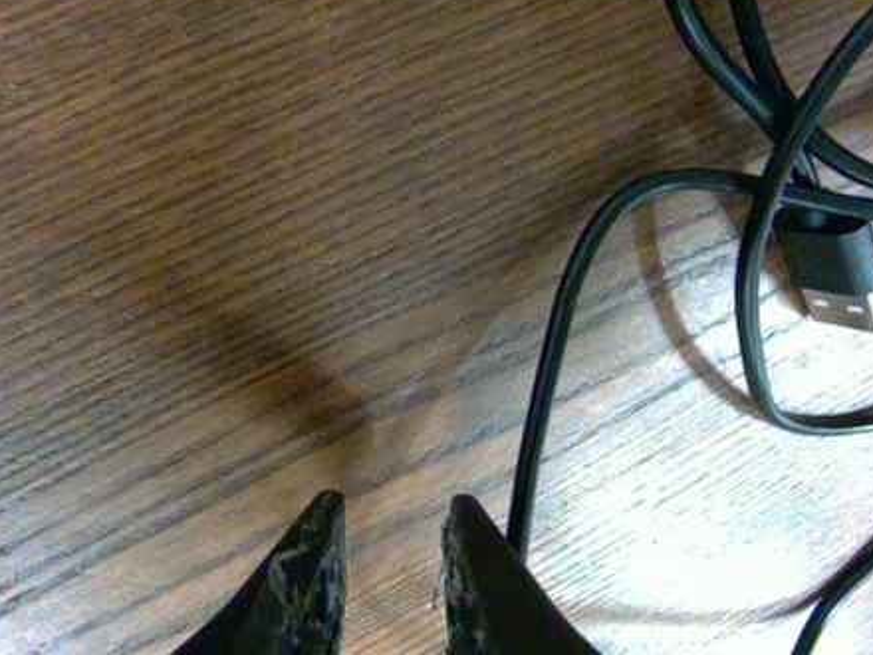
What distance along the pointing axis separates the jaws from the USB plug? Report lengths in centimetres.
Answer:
3.7
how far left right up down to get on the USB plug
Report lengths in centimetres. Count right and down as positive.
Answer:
[+7.9, -2.3]
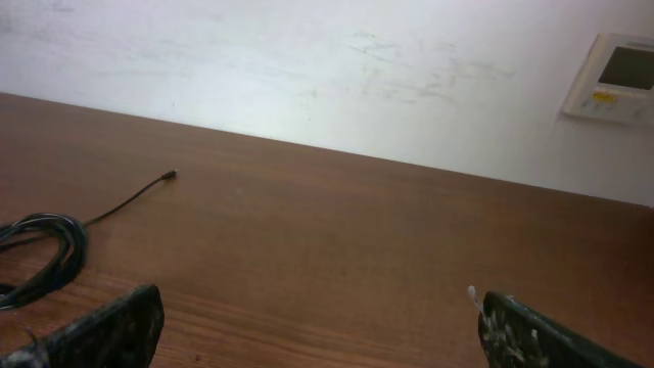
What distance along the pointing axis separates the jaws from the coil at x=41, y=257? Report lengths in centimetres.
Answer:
18.1
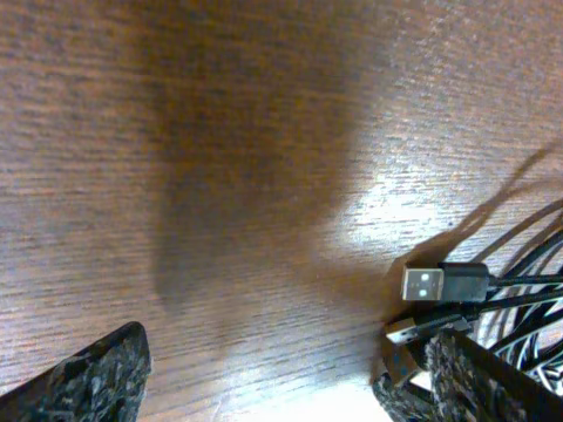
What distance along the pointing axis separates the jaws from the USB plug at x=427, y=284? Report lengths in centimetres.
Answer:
4.3
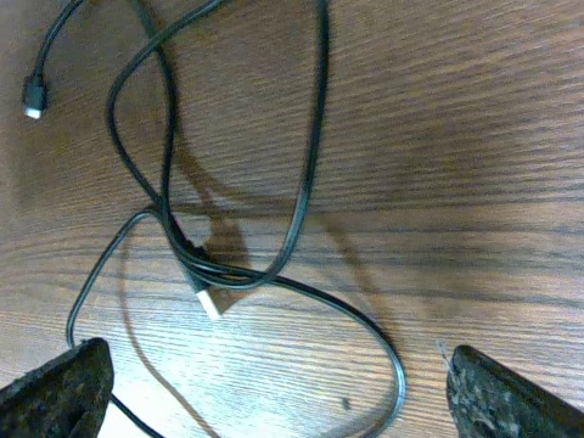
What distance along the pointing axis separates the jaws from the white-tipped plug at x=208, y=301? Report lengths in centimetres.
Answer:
6.2
